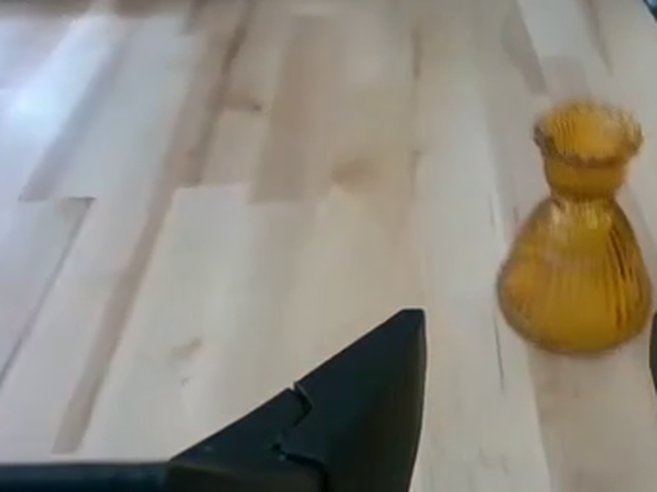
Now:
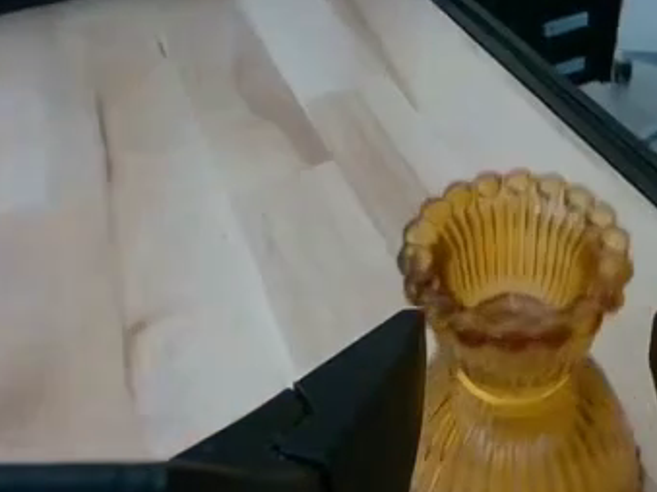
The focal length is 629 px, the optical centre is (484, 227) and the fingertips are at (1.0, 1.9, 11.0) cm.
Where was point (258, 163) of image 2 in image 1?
[503, 86]
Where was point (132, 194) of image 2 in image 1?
[428, 89]
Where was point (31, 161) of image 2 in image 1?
[373, 58]
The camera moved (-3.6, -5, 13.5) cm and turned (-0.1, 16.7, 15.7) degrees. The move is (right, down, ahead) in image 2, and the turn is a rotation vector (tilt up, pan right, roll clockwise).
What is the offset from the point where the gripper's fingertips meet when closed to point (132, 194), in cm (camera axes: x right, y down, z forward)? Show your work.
In image 1: (428, 89)
Lens distortion: small
With the camera's turn undone = (428, 89) rotated by (0.1, -16.7, -15.7) degrees = (195, 125)
Shift in y = 125 - 194 = -69 px
Pixels from centre = 125 - 227 = -102 px
Depth = (focal length * move down - pixels from centre * move ahead) / shift = (629 * (-5) - (-102) * 13.5) / (-69) = (-3145 - (-1377)) / (-69) = -1768 / (-69) = 25.6 cm
Right of the camera = (x - centre x) * depth / focal length = (132 - 484) * 25.6 / 629 = -14.3 cm
Down from the camera = (y - centre y) * depth / focal length = (194 - 227) * 25.6 / 629 = -1.3 cm
From the fingertips = (right, down, depth) - fingertips = (-14.3, -1.3, 25.6) - (1.0, 1.9, 11.0) = (-15.3, -3.2, 14.6) cm
Would the fingertips close on that exact spot? no
